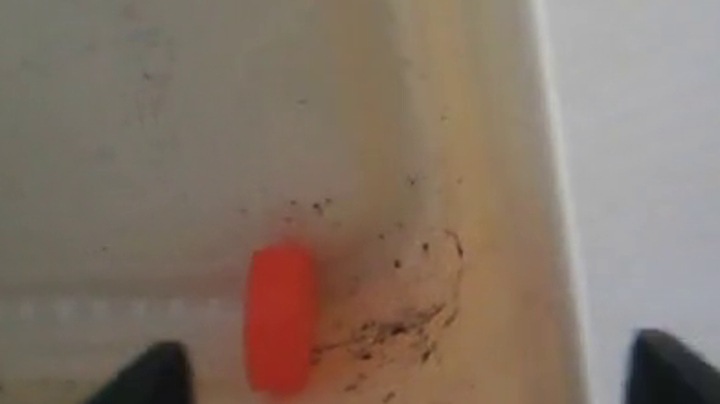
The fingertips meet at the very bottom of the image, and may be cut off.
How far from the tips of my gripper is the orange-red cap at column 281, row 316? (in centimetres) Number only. 10.7
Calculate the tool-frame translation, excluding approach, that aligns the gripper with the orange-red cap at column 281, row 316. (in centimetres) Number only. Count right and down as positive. (-3.0, 4.2)
